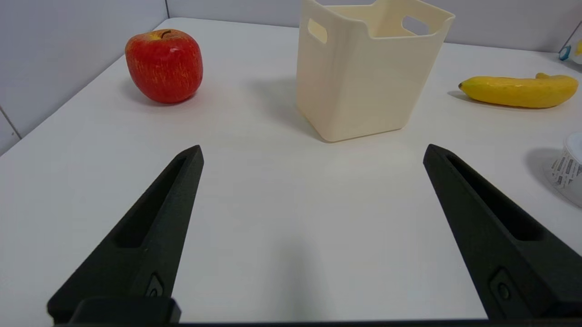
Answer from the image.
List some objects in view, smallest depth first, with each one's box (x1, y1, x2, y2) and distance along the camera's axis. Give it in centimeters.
- cream plastic bin: [296, 0, 455, 142]; 25.6 cm
- red apple: [125, 29, 203, 104]; 29.9 cm
- yellow banana: [459, 73, 578, 109]; 38.3 cm

